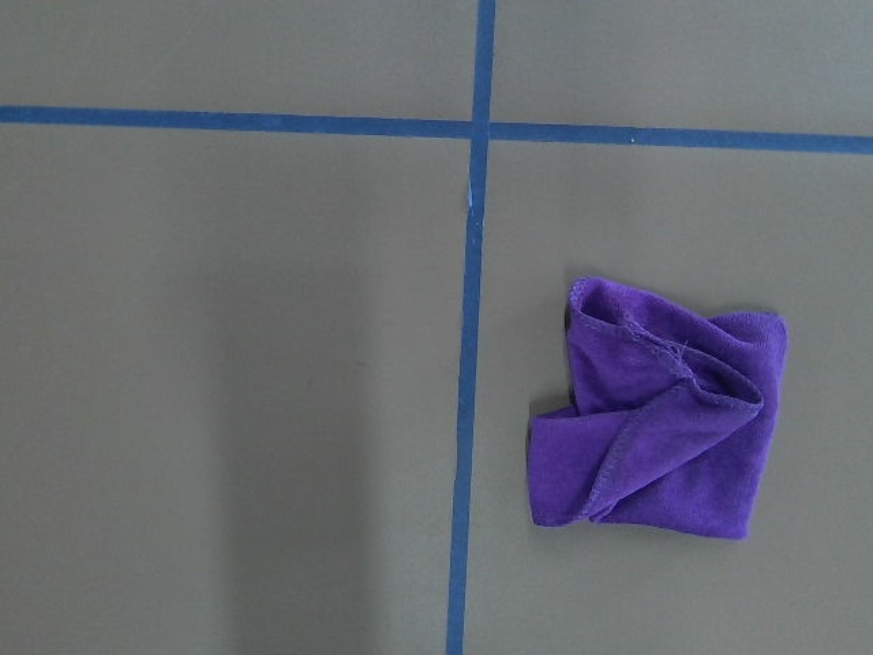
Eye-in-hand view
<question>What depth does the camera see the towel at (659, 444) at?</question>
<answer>approx. 334 mm</answer>
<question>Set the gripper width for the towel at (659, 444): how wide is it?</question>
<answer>approx. 108 mm</answer>
